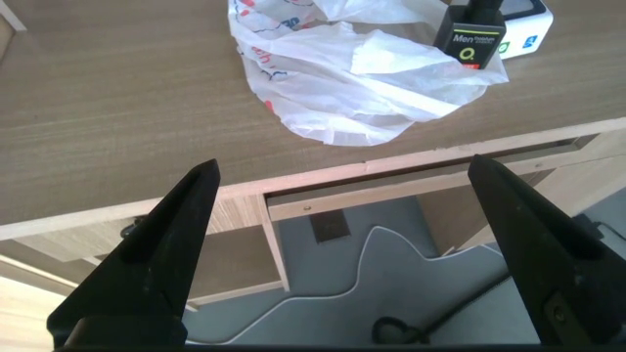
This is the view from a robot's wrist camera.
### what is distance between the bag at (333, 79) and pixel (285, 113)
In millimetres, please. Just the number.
64

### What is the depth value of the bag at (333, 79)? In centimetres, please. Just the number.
34.4

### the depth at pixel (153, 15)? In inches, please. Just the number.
19.3

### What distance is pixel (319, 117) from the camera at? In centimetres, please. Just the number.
34.2

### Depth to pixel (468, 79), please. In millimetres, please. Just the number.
357

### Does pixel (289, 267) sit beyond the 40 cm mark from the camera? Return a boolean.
true

